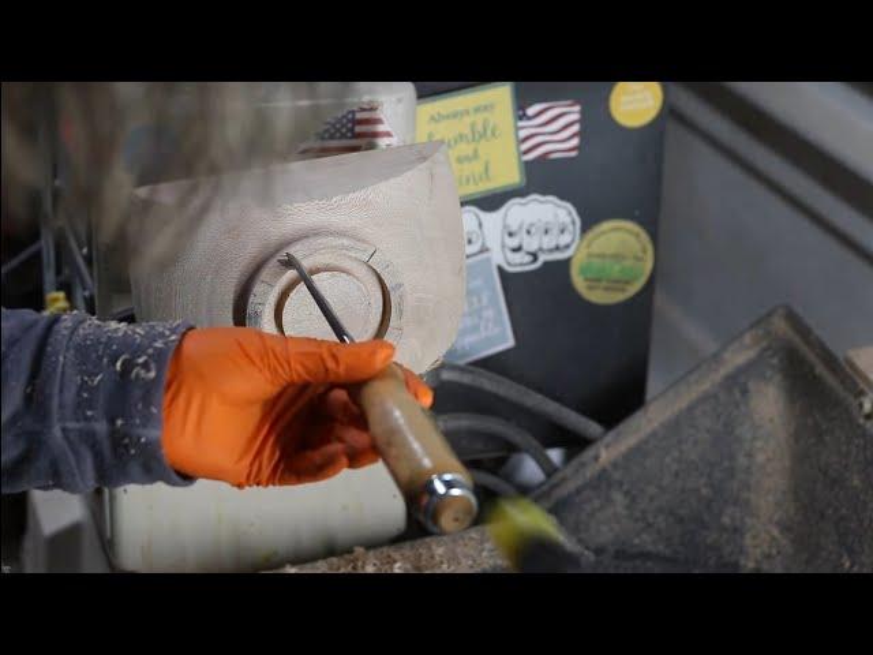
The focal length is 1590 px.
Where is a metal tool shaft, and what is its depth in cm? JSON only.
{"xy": [318, 299], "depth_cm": 99.1}
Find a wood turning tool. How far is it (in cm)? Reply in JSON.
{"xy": [405, 435], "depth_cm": 92.4}
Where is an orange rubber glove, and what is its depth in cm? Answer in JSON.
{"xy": [270, 407], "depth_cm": 106.7}
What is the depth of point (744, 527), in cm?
156.3
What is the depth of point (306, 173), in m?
0.98
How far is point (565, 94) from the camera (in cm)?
148.5
